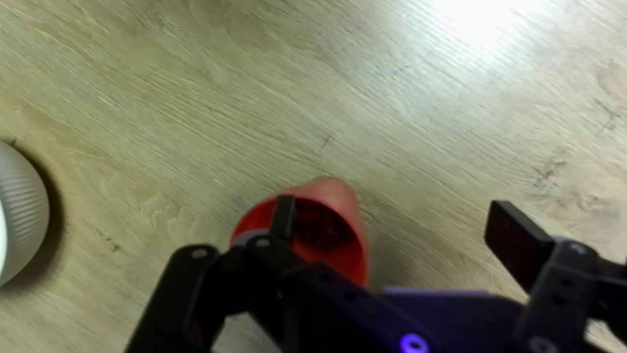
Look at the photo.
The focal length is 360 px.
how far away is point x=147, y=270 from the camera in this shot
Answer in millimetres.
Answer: About 322 millimetres.
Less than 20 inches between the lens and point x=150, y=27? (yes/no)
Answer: yes
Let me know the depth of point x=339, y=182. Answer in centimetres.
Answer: Looks like 27.2 centimetres.
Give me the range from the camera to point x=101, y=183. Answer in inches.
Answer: I'd estimate 12.4 inches.
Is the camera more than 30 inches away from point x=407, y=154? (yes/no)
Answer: no
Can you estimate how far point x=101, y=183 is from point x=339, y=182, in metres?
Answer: Roughly 0.209 metres in a straight line.
